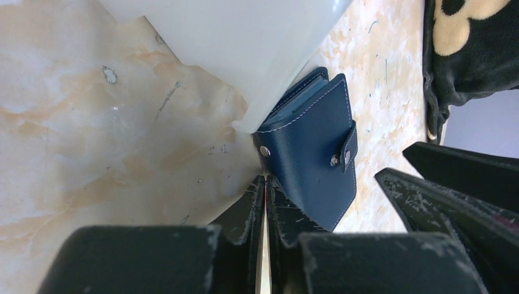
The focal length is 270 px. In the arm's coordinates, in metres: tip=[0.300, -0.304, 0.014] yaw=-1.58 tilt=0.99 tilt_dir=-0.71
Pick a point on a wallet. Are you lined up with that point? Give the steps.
Wallet: pixel (305, 135)
Spot straight below the gripper: (257, 179)
Error right in the image: about 0.017 m
Error up in the image: about 0.026 m
Image right, in the arm's axes = (cos(yaw), sin(yaw)) = (cos(-1.58), sin(-1.58)) = (-0.009, -1.000)
Image up, in the arm's axes = (-sin(yaw), cos(yaw)) = (1.000, -0.009)
Move = error right * image right + error up * image up = 0.017 * (-0.009, -1.000) + 0.026 * (1.000, -0.009) = (0.026, -0.017) m
Goal = tip + move = (0.300, -0.304) + (0.026, -0.017) = (0.326, -0.321) m
Length of the move = sqrt(0.026^2 + (-0.017)^2) = 0.031 m
Lined up (within 0.02 m)? 0.031 >= 0.02, so no
